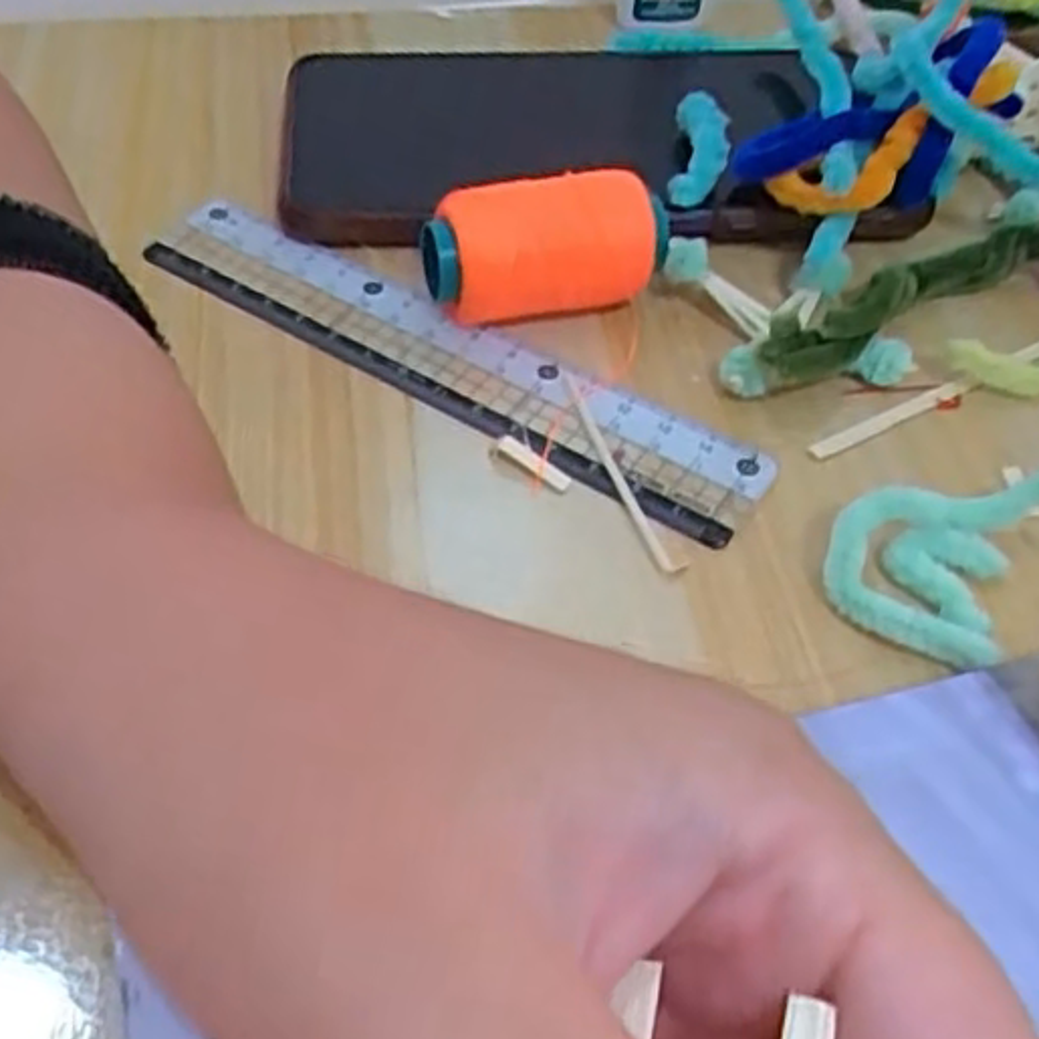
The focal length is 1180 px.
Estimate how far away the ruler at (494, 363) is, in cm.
27.2
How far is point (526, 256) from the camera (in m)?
0.260
